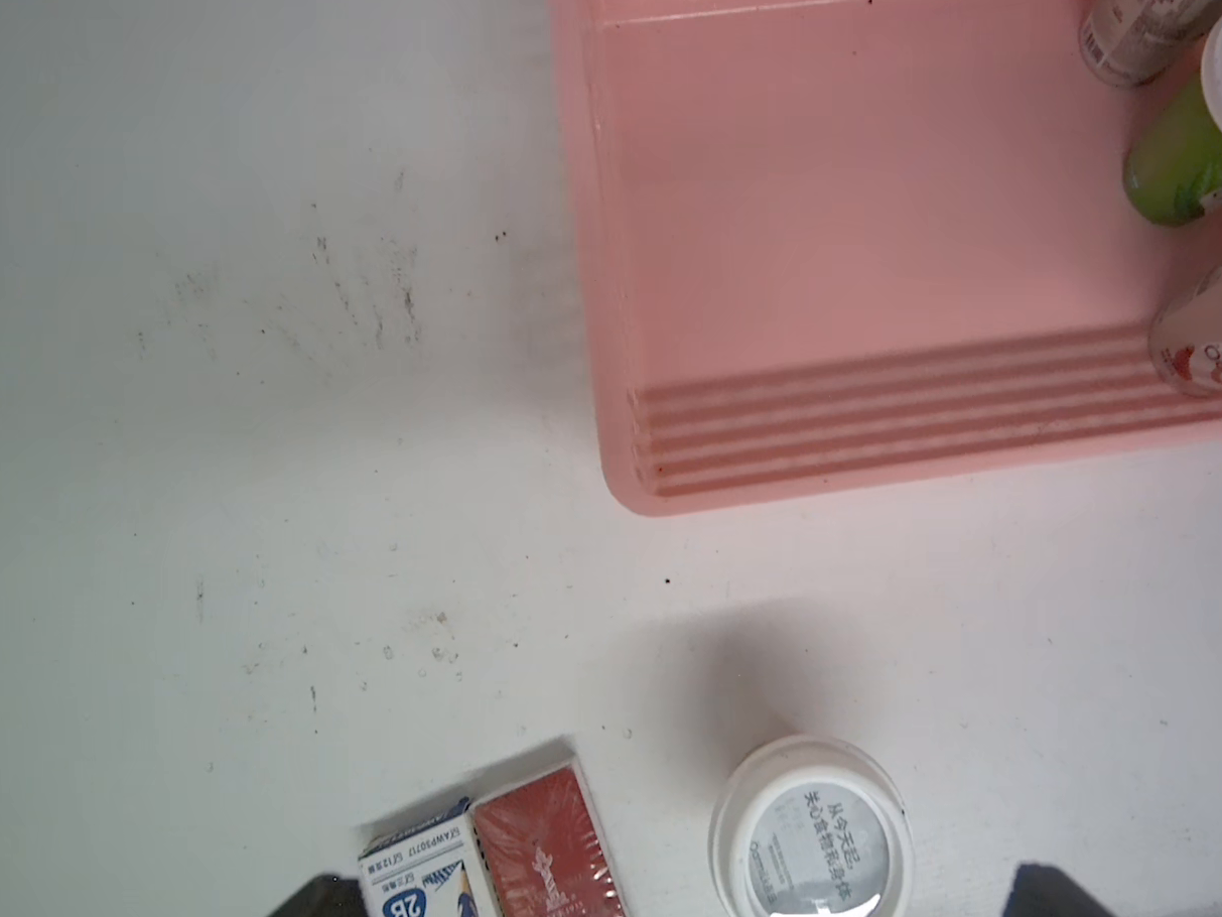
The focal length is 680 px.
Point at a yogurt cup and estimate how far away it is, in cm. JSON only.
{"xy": [807, 822], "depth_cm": 23.3}
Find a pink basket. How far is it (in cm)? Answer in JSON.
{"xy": [880, 277], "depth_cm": 32.8}
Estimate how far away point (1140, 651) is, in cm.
31.4
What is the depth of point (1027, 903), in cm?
9.2
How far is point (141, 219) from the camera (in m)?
0.322
